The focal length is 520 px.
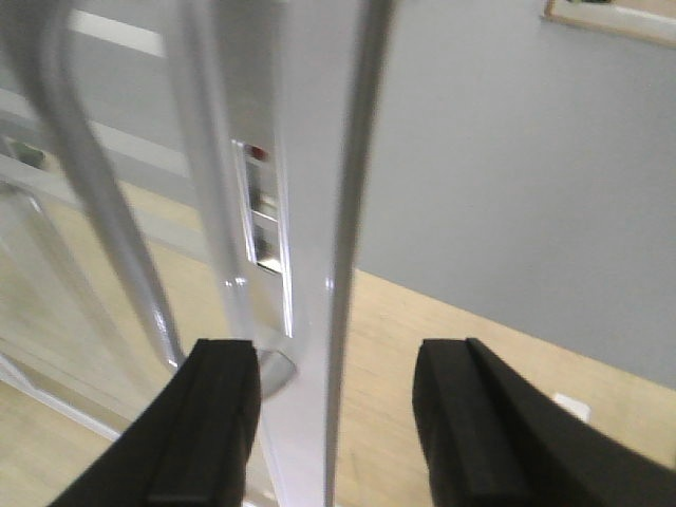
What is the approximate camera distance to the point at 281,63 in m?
0.208

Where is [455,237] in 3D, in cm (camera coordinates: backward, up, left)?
(-147.0, -0.1, -32.4)

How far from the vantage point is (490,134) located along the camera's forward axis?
1.782m

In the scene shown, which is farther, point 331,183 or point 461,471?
point 331,183

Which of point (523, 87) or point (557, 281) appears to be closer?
point (557, 281)

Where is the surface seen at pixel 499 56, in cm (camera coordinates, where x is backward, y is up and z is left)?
(-212.3, 72.4, -63.7)

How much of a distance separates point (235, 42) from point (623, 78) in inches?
87.01

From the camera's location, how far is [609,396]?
45.52 inches

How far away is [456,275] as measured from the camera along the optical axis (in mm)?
1385

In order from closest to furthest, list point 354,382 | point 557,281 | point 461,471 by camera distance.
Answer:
point 461,471, point 354,382, point 557,281

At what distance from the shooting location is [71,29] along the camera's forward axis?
218 millimetres

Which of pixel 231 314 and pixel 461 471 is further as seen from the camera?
pixel 231 314

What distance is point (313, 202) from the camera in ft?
0.809

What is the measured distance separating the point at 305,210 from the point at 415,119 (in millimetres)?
1655

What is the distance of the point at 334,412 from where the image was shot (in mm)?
383

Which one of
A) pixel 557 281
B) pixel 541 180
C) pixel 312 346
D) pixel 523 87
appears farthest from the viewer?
pixel 523 87

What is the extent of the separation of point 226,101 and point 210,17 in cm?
3.6

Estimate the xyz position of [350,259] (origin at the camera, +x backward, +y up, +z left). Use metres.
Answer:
(-0.273, -0.012, -0.005)

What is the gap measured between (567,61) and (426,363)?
2.289 m

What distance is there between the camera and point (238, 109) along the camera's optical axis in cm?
23.1

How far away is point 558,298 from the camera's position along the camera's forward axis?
1345 mm

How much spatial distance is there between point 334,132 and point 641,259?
1469 mm

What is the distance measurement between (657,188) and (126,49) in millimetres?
1745
